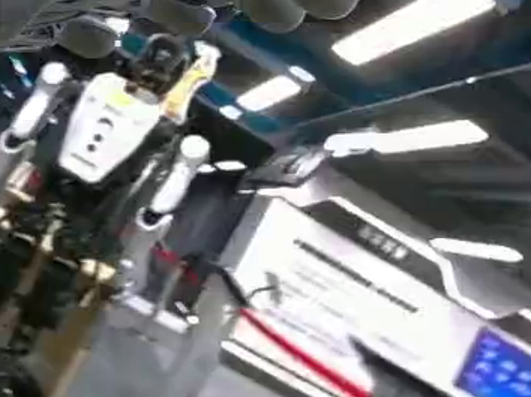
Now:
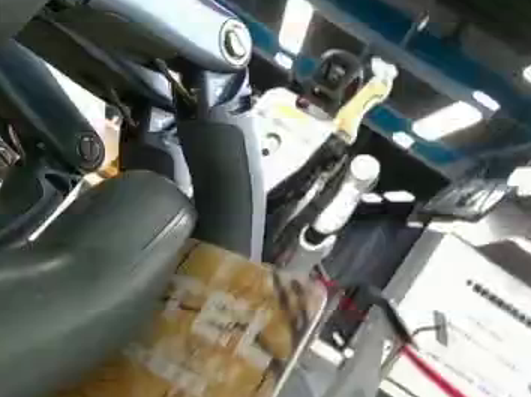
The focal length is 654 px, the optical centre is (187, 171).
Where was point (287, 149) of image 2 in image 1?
[119, 133]
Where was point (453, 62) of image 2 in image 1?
[271, 40]
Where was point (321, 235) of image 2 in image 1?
[158, 215]
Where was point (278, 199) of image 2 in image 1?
[113, 184]
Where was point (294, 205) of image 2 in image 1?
[130, 188]
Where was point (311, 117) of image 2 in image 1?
[140, 101]
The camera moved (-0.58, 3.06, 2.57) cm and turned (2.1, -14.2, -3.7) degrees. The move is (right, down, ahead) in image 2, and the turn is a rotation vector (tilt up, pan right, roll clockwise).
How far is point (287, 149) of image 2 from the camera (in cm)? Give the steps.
Same point in image 1: (119, 133)
Lens distortion: small
With the camera's turn undone = (119, 133) rotated by (-2.1, 14.2, 3.7) degrees = (284, 158)
Shift in y = 158 - 149 = 9 px, too small to triangulate
Estimated depth ≈ 208.5 cm
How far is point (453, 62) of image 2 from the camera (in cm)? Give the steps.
Same point in image 1: (271, 40)
Lens distortion: small
With the camera's turn undone = (271, 40) rotated by (-2.1, 14.2, 3.7) degrees = (452, 68)
Shift in y = 68 - 62 = 6 px, too small to triangulate
Estimated depth ≈ 398.4 cm
